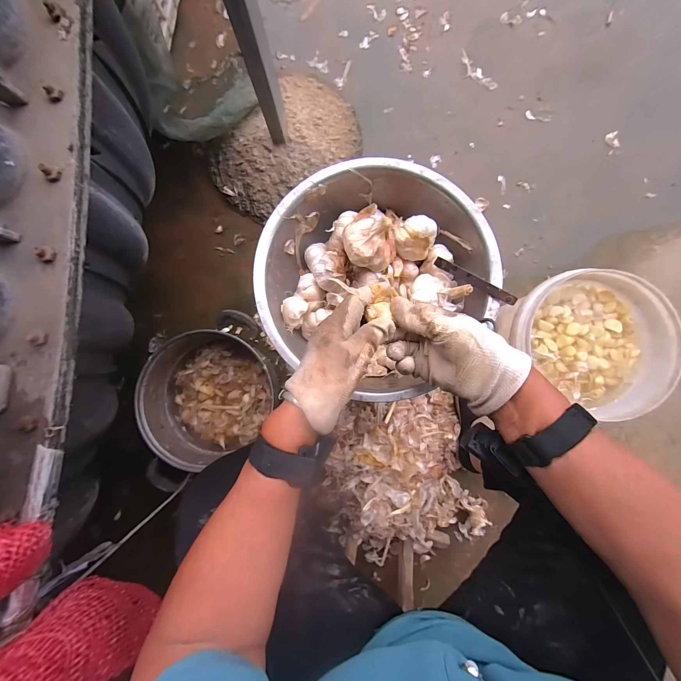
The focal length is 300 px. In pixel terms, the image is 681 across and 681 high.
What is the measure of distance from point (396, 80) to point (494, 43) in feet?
0.90

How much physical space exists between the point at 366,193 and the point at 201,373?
538mm

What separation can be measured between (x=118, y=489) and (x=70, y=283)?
66.3 centimetres

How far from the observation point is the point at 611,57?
0.77 m

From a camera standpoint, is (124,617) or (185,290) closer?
(124,617)

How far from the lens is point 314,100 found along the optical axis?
0.76 m

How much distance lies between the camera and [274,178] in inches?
29.43

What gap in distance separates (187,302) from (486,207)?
2.666ft

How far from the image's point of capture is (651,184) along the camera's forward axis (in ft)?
2.50

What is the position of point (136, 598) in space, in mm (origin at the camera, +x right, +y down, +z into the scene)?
(-218, 275, 317)

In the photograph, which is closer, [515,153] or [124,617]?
[124,617]

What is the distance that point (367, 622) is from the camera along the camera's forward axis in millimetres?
337

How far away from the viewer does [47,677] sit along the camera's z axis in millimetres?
229

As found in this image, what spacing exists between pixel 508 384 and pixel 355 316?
14.8cm

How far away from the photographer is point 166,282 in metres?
0.78

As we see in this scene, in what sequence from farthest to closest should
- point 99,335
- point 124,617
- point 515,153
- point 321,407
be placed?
point 515,153, point 99,335, point 124,617, point 321,407

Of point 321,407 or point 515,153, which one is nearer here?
point 321,407

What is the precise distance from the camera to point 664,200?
0.76 metres

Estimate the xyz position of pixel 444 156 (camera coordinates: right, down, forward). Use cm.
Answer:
(27.1, -48.1, 77.7)

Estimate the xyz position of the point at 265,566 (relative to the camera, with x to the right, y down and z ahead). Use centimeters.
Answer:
(-6.2, 18.7, 24.5)

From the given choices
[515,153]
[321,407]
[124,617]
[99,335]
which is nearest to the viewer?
[321,407]

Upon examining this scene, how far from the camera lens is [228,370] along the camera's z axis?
0.69 m

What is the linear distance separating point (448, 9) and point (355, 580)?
1.26m
